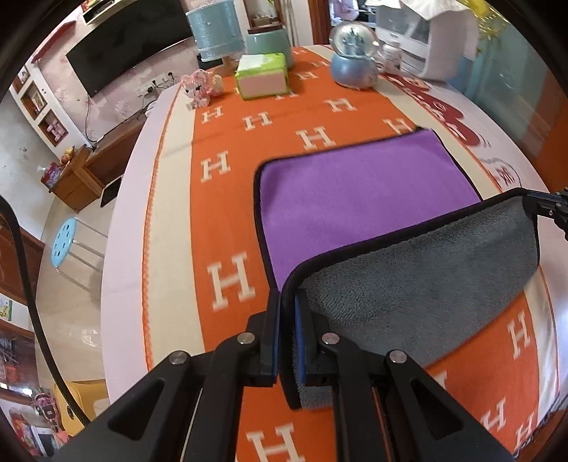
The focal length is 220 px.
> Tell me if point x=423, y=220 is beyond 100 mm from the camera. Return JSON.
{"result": true}
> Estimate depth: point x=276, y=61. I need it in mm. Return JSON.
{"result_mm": 335}
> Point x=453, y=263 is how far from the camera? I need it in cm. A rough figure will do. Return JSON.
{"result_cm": 15}
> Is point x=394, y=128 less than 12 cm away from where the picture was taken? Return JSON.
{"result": false}
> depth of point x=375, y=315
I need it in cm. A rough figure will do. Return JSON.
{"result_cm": 14}
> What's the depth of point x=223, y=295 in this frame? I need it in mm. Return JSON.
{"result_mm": 205}
